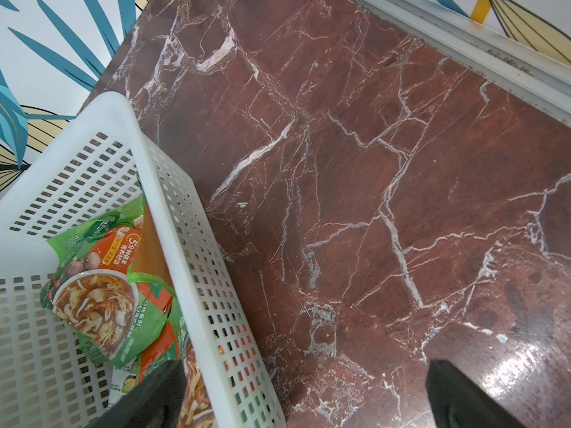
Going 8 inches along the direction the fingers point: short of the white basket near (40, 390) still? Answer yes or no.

no

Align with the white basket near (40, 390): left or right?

Going by the photo, left.

